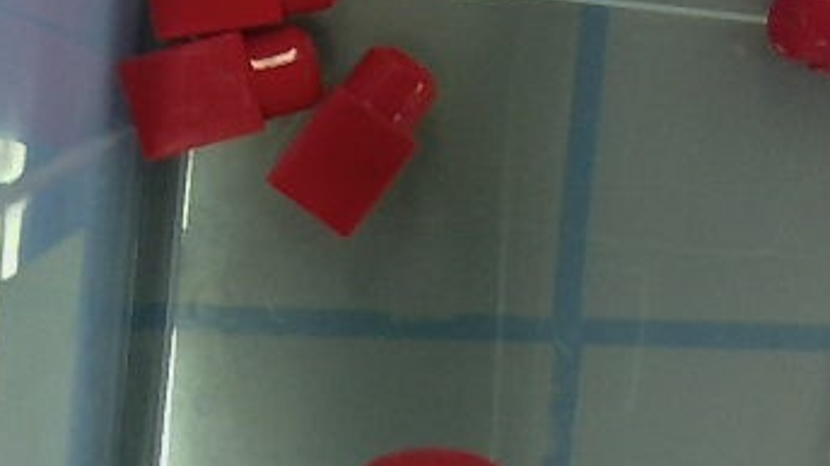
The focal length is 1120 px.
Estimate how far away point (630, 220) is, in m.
0.388
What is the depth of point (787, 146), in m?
0.387
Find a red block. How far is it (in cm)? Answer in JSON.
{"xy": [353, 148], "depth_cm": 33.8}
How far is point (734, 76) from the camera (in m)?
0.381
